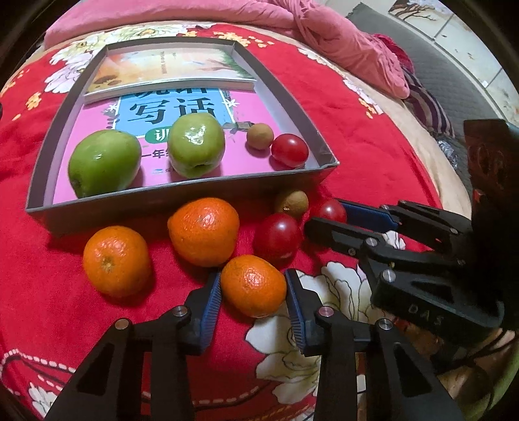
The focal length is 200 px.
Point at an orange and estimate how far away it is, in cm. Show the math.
Location: (253, 285)
Edges: (226, 264), (279, 306)
Size in pixels = √((279 - 226)² + (306 - 264)²) = 68 px
Physical size ≈ 3.7 cm
Distance = focal length · physical size / size in pixels = 200 · 3.7 / 68 = 10.9 cm
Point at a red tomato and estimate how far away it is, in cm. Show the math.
Location: (289, 149)
Edges: (273, 140), (306, 159)
Size in pixels = √((306 - 273)² + (159 - 140)²) = 38 px
Physical size ≈ 3.1 cm
Distance = focal length · physical size / size in pixels = 200 · 3.1 / 38 = 16.3 cm
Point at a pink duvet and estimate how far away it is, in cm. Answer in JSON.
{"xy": [381, 73], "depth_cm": 47.4}
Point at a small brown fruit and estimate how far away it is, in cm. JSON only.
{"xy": [260, 135], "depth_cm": 15.3}
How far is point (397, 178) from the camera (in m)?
0.239
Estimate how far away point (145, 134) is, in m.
0.135
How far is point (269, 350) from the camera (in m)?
0.110
